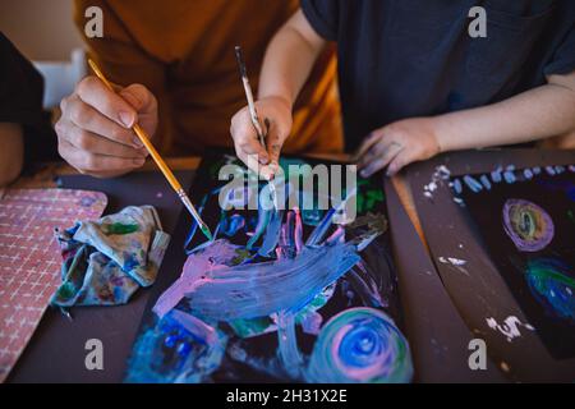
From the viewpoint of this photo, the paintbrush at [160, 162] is 0.474 m away.
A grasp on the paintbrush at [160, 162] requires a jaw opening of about 0.006 m.
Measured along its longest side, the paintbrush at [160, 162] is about 0.175 m.
